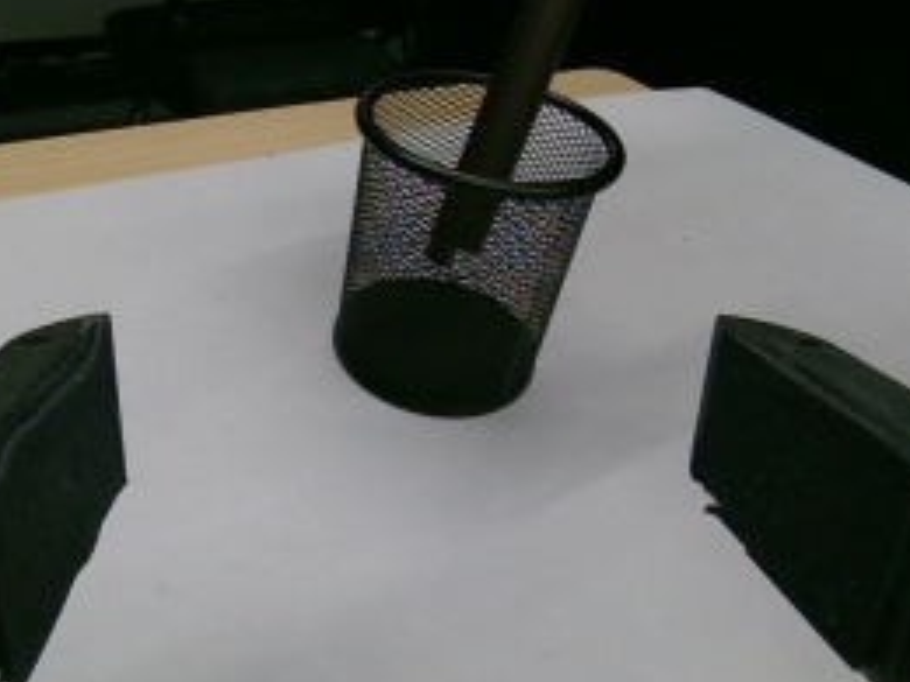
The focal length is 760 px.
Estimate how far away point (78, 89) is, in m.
1.904
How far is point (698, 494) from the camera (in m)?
0.272
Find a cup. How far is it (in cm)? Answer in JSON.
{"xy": [470, 253], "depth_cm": 24.2}
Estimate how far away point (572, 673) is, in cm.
21.4
